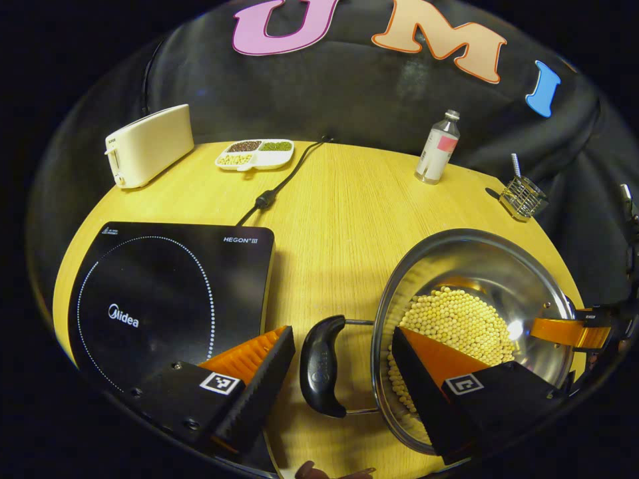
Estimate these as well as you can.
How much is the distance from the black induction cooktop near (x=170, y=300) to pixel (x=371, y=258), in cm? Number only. 21.8
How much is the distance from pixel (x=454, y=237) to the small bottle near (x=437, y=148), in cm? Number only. 27.5
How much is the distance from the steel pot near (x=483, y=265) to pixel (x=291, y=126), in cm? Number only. 54.7
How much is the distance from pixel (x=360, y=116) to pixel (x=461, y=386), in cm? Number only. 57.6
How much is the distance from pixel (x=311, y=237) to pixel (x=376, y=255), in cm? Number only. 8.3
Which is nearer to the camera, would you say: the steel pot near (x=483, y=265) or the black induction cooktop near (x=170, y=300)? black induction cooktop
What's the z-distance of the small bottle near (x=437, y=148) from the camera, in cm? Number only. 33.4
